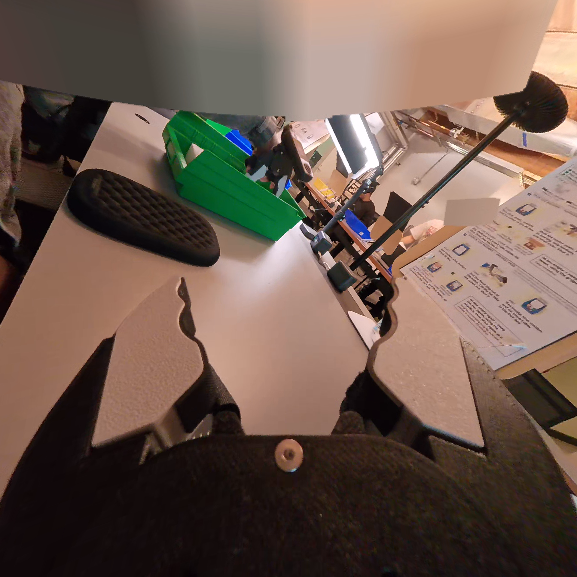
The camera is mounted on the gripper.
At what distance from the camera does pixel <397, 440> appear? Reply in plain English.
It's about 6.5 cm away.
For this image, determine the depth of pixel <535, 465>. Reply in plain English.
5.2 cm or so.
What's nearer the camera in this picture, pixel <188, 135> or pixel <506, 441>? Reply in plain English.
Pixel <506, 441>.
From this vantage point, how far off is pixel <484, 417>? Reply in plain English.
Maybe 6.1 cm.
